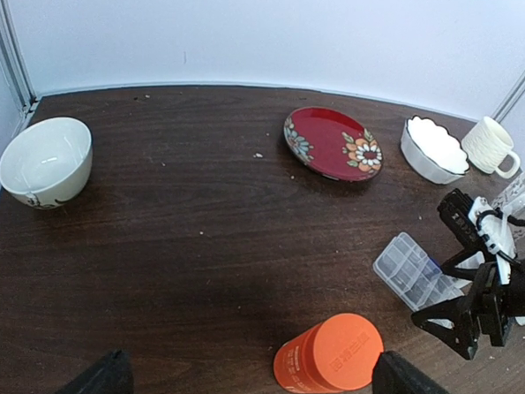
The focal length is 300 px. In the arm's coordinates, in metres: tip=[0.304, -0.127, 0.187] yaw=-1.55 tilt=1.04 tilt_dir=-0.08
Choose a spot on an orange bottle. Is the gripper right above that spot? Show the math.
Orange bottle: at (332, 359)
Spot straight below the gripper: (222, 389)
Error right in the image ≈ 0.060 m
Error up in the image ≈ 0.014 m
Image right, in the arm's axes = (cos(yaw), sin(yaw)) = (cos(-1.55), sin(-1.55)) = (0.021, -1.000)
Image up, in the arm's axes = (-sin(yaw), cos(yaw)) = (1.000, 0.021)
Move = error right * image right + error up * image up = 0.060 * (0.021, -1.000) + 0.014 * (1.000, 0.021) = (0.015, -0.060) m
Target = tip + move = (0.304, -0.127) + (0.015, -0.060) = (0.319, -0.187) m
Length of the move = sqrt(0.015^2 + (-0.060)^2) = 0.062 m
Lined up (within 0.02 m)? 0.062 >= 0.02, so no
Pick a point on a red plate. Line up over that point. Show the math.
Red plate: at (326, 139)
Spot straight below the gripper: (222, 389)
Error right in the image ≈ 0.137 m
Error up in the image ≈ 0.335 m
Image right, in the arm's axes = (cos(yaw), sin(yaw)) = (cos(-1.55), sin(-1.55)) = (0.021, -1.000)
Image up, in the arm's axes = (-sin(yaw), cos(yaw)) = (1.000, 0.021)
Move = error right * image right + error up * image up = 0.137 * (0.021, -1.000) + 0.335 * (1.000, 0.021) = (0.338, -0.130) m
Target = tip + move = (0.304, -0.127) + (0.338, -0.130) = (0.642, -0.257) m
Length of the move = sqrt(0.338^2 + (-0.130)^2) = 0.362 m
Lined up before the move (within 0.02 m)? 0.362 >= 0.02, so no
